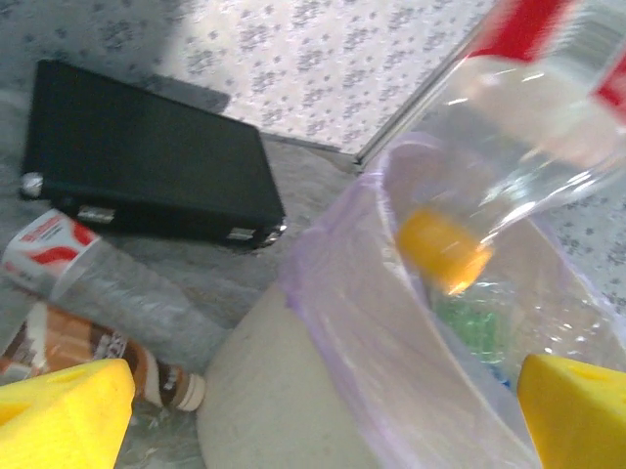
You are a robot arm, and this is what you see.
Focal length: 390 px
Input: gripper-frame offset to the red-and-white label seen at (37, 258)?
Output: 23.9 cm left; 8.4 cm down; 20.8 cm forward.
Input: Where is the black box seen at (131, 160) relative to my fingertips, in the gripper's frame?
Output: 21.4 cm left; 3.7 cm down; 35.0 cm forward.
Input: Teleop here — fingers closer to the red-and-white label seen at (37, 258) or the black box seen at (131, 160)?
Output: The red-and-white label.
